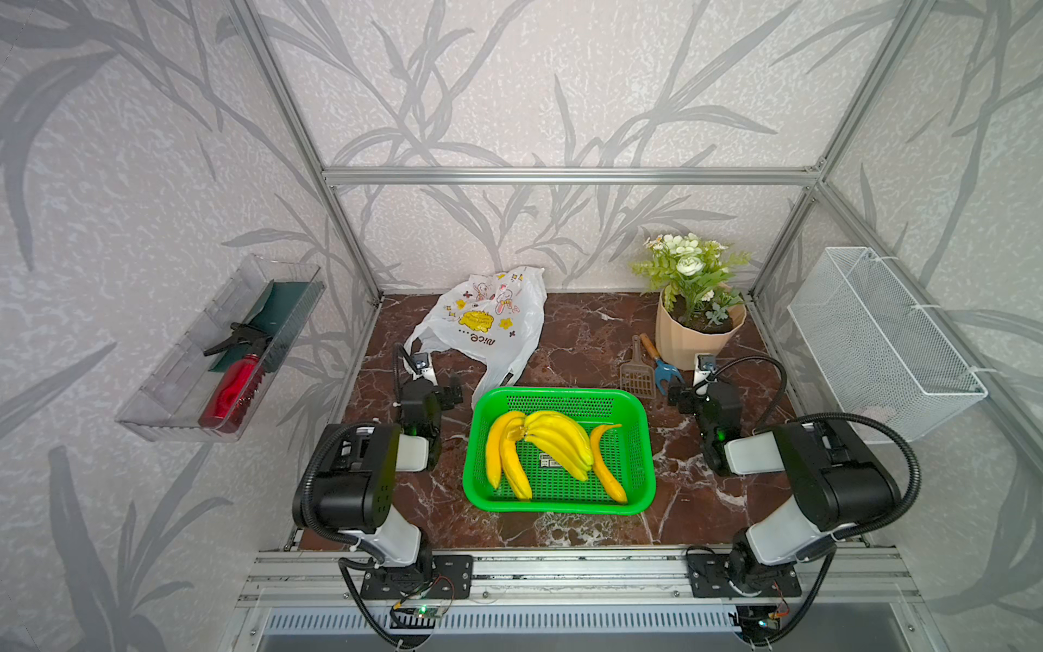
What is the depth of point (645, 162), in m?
0.959
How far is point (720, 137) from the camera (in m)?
0.918
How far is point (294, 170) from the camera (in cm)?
89.2
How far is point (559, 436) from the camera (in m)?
0.861
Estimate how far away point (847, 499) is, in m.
0.458
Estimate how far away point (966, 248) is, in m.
0.652
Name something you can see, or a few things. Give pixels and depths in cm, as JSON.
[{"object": "white wire mesh basket", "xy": [899, 386], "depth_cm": 62.6}, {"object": "red black spray bottle", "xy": [227, 406], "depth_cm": 57.0}, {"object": "artificial white flower plant", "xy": [691, 271], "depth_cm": 86.0}]
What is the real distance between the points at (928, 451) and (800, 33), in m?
0.808
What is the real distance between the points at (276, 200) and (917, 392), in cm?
120.1
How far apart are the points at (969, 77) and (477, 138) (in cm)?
88.6
